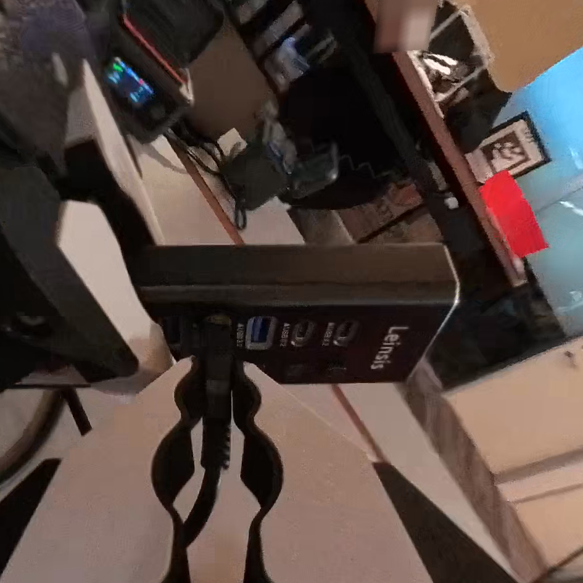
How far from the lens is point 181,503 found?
232 millimetres

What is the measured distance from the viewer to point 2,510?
0.072 meters

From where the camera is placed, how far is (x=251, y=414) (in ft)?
0.351

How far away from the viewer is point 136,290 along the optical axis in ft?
0.458

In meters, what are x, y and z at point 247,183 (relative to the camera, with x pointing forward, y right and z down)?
(0.497, -0.048, -0.091)

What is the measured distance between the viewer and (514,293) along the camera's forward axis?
12.952ft

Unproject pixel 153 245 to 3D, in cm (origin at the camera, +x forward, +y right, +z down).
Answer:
(15.3, -4.3, -1.2)

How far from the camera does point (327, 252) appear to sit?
6.21 inches

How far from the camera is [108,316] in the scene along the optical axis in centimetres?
10.7

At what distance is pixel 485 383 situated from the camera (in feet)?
13.567

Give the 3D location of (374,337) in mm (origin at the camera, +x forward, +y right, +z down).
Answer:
(160, 24, 17)

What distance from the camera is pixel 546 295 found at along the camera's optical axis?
12.806 feet
